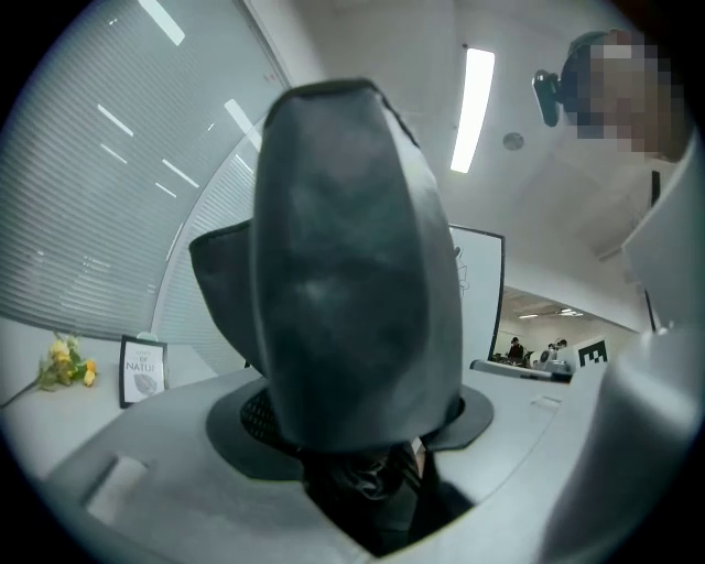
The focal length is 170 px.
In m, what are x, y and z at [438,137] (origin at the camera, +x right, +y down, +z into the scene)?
(1.226, -2.005, 1.759)

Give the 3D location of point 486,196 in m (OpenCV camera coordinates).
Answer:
(2.190, -1.348, 2.111)

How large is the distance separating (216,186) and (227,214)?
15.5 cm

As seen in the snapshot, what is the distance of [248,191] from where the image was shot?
0.804 metres

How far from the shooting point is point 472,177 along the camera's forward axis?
200.0 cm

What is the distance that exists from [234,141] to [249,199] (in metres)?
0.338

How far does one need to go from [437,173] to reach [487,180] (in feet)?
2.579

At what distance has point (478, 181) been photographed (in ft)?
6.493

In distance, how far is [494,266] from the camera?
2.118 ft

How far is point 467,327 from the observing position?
0.615m

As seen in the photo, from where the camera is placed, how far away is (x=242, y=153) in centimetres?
67.9

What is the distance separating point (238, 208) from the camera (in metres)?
0.783

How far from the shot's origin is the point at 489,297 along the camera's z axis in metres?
0.617

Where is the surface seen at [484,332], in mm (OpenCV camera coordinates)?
(566, 228, 586)

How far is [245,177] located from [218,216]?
26.9 centimetres

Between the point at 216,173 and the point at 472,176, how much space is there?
9.997 feet

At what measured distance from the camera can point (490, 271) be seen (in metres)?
0.645

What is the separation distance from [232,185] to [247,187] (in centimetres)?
9.7
